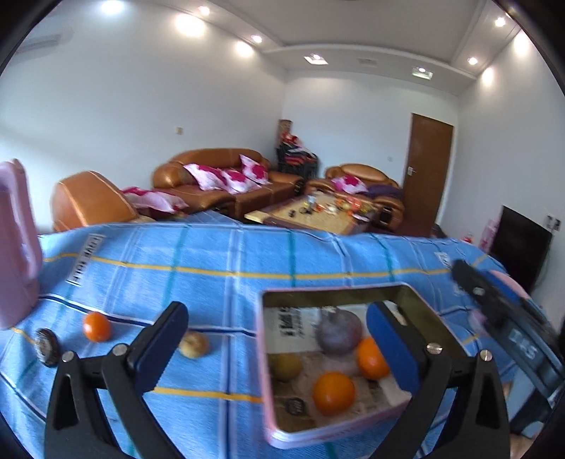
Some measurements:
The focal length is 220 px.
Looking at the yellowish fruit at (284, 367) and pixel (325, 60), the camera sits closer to the yellowish fruit at (284, 367).
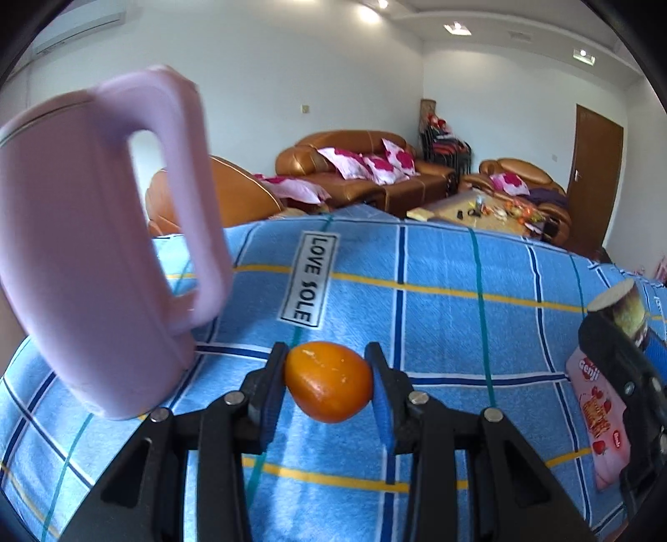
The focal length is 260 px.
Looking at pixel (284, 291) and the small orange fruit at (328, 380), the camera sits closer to the small orange fruit at (328, 380).
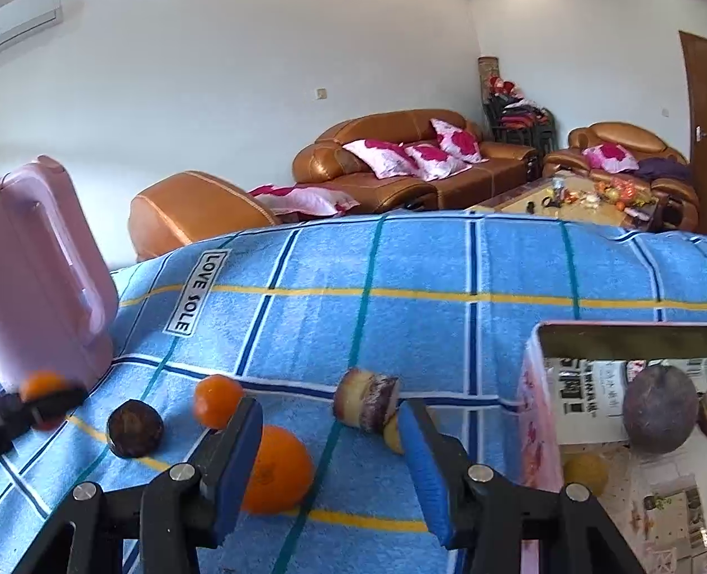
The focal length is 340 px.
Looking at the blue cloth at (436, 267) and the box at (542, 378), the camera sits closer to the box.
